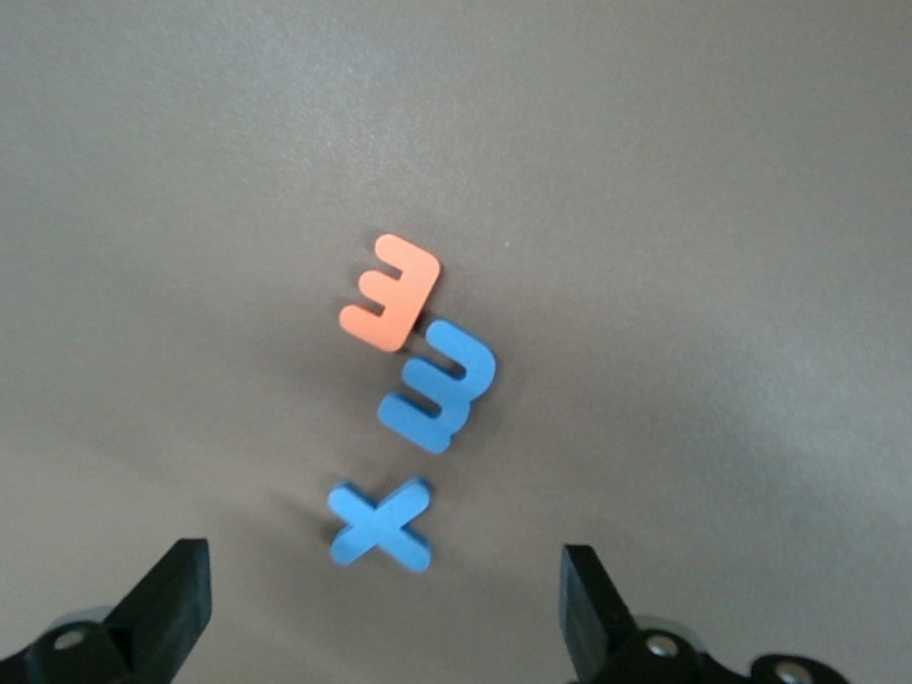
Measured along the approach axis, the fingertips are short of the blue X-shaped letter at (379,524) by 1 in.
